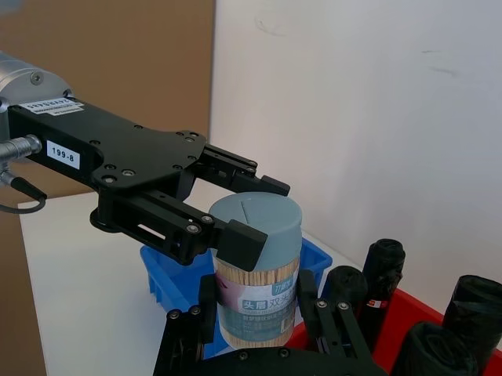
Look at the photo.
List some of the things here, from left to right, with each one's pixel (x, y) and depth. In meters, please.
1. blue plastic basket: [173, 285], 0.382 m
2. black plastic bag roll: [346, 283], 0.276 m
3. black plastic bag roll: [383, 265], 0.340 m
4. red plastic basket: [405, 311], 0.410 m
5. black plastic bag roll: [427, 348], 0.225 m
6. black plastic bag roll: [474, 312], 0.278 m

